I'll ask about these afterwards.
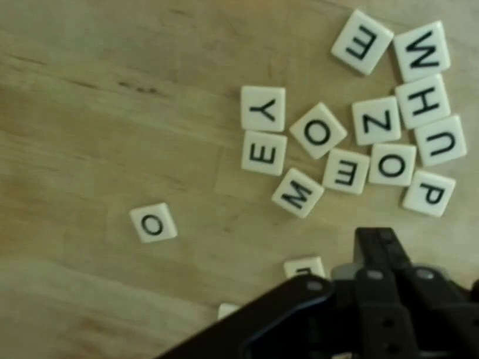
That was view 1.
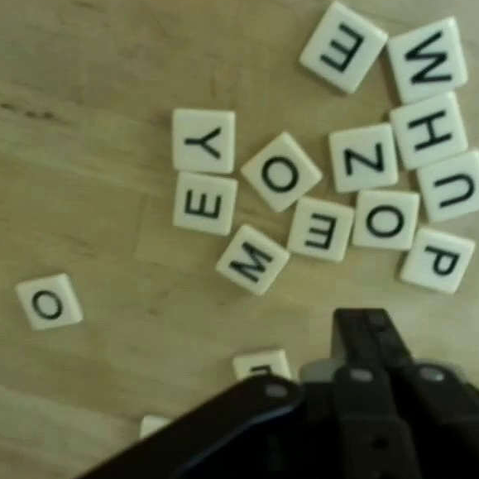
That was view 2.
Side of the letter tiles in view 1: right.
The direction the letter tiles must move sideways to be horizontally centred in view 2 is left.
